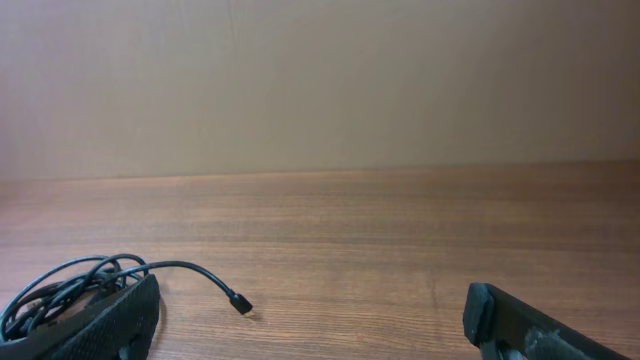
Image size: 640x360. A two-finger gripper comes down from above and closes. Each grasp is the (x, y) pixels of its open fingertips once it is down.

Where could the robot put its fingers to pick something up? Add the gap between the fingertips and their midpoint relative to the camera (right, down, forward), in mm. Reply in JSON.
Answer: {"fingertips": [[202, 290], [223, 273]], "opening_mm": 31, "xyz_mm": [-121, 119, 376]}

